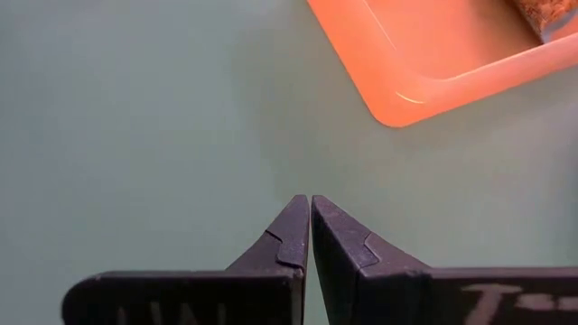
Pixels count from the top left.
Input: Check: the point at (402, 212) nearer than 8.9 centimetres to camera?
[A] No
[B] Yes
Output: A
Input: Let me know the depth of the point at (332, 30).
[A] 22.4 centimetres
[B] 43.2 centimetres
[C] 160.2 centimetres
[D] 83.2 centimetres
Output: A
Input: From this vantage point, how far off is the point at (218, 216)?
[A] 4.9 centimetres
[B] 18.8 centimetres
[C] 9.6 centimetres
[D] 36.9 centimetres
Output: B
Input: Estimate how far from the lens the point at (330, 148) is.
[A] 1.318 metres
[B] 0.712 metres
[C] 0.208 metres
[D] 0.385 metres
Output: C
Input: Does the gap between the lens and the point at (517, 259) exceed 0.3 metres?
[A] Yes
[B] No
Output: B
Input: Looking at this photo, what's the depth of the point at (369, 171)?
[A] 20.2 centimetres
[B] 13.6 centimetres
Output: A
